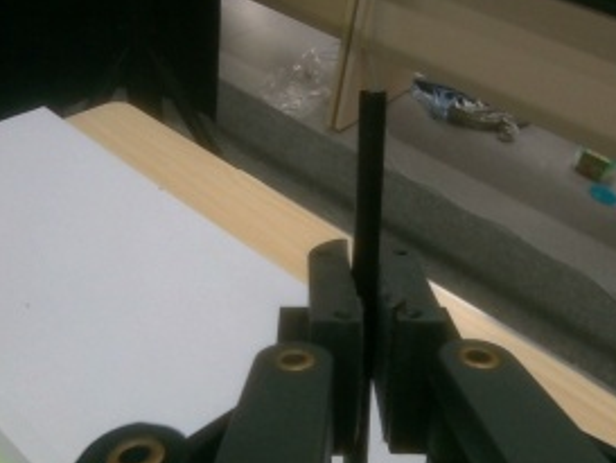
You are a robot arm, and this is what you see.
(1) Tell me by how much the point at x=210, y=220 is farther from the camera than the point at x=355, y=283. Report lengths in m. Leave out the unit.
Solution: 0.381
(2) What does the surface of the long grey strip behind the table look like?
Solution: It has a speckled, rough-looking grey texture.
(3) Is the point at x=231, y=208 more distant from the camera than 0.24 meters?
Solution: Yes.
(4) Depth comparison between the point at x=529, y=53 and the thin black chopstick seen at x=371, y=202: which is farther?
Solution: point at x=529, y=53
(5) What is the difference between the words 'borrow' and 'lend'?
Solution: To borrow is to take something for a while and give it back, while to lend is to let someone else use it for a while.
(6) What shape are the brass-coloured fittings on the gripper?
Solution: Round, like rings
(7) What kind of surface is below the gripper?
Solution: It is a light wooden tabletop, largely covered by a flat white sheet or board.
